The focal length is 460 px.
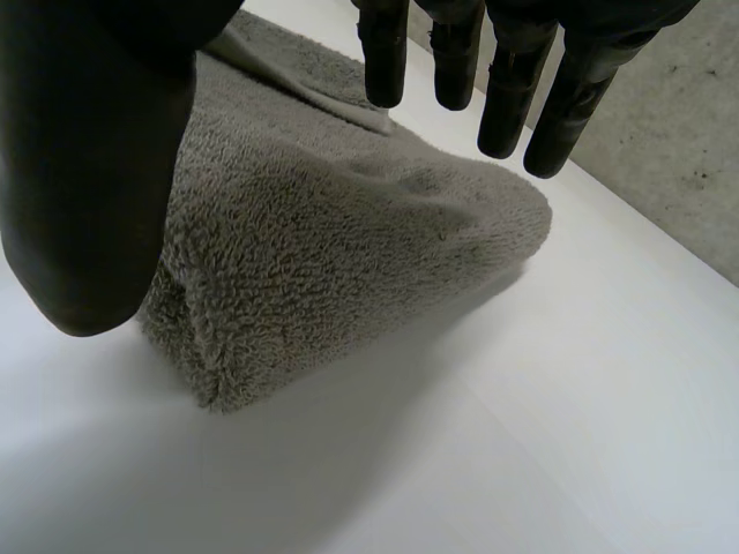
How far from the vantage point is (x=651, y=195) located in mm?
591

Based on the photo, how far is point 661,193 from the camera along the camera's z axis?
58.5 centimetres

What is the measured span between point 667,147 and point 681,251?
134 millimetres

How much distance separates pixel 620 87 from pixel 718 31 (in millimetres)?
107

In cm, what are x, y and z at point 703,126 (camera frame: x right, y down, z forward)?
(40.8, -17.7, 54.4)

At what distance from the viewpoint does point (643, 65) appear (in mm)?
569

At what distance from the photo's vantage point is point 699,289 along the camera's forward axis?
486 millimetres

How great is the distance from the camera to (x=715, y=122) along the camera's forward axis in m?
0.536

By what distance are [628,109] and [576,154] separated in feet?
0.268

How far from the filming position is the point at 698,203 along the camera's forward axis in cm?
56.2

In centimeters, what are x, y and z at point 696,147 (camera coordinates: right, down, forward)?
(40.6, -15.5, 55.2)

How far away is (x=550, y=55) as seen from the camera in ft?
2.087

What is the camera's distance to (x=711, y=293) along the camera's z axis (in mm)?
492

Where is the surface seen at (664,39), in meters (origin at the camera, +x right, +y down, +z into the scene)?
(0.365, -0.286, 0.550)

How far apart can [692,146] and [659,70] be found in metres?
0.102

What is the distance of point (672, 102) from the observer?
1.830ft
